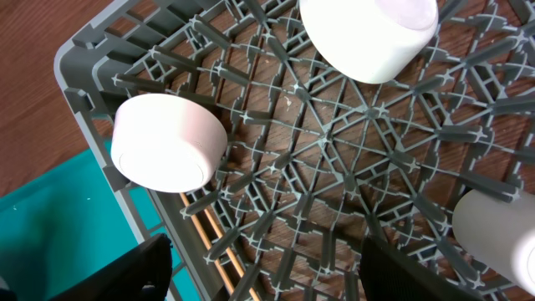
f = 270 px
Along the tool axis, the grey lattice dish rack at pixel (266, 82) sits beyond the tool tip by 0.26 metres.
